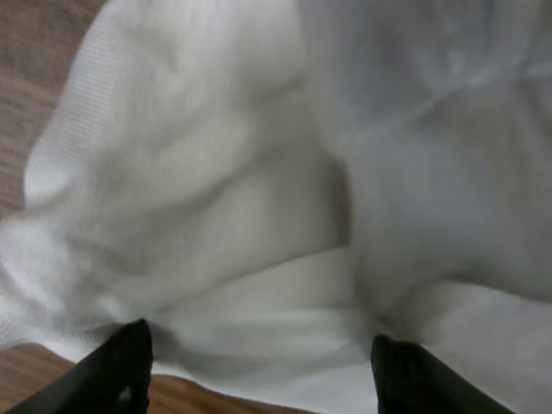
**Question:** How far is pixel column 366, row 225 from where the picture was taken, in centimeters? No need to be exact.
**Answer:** Roughly 8 centimeters

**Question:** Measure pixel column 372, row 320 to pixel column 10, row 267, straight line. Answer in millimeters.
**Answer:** Roughly 89 millimeters

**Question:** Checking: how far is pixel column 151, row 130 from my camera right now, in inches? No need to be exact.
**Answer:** Roughly 3 inches

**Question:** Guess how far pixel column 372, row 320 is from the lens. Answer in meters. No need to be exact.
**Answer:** Roughly 0.09 meters

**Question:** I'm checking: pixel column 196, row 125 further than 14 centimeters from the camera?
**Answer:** Nope

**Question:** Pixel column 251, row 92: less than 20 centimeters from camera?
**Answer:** Yep

